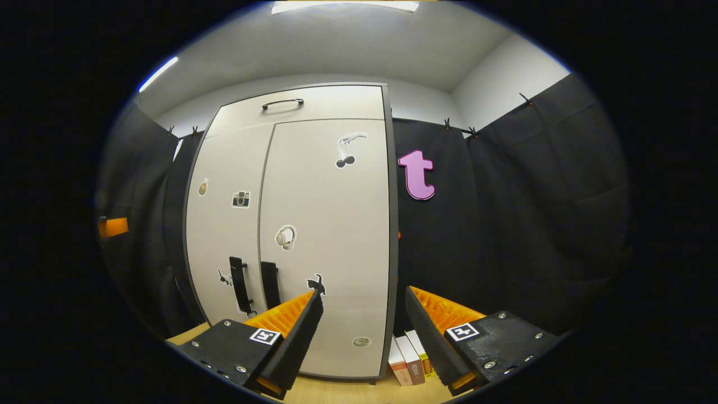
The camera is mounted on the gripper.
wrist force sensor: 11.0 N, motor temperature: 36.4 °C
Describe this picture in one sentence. A wide fisheye view shows a gripper with black and orange fingers in front of a pale cabinet decorated with stickers, with black curtains around it and a pink letter t hanging to the right.
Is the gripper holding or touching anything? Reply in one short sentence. The gripper's fingers are open and it doesn't appear to be holding anything.
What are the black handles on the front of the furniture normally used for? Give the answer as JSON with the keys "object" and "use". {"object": "black handles", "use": "pulling doors or drawers open and shut"}
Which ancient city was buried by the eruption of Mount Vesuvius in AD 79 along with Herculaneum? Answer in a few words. Pompeii
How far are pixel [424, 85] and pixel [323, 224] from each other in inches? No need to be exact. roughly 65 in
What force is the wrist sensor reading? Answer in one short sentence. The wrist force sensor reads 11.0 N.
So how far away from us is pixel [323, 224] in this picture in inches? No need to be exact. About 12 in from the camera.
